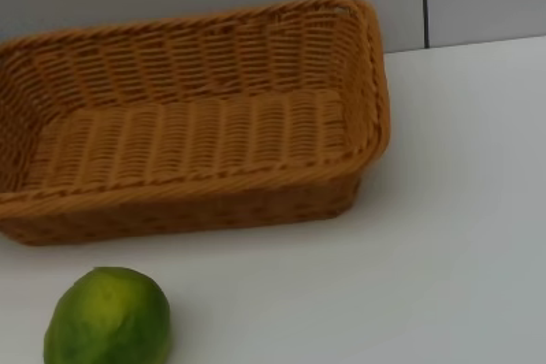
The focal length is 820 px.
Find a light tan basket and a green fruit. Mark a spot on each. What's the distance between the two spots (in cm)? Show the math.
Light tan basket: at (244, 118), depth ≈ 62.0 cm
Green fruit: at (107, 337), depth ≈ 43.3 cm
Gap across the image ≈ 15.6 cm
Depth gap = 62.0 - 43.3 = 18.7 cm
Straight-line distance = √(gap across the image² + depth gap²) = √(15.6² + 18.7²) = 24.4 cm
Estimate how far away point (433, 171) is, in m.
0.567
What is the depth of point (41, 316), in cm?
52.1
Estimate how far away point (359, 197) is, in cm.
55.9
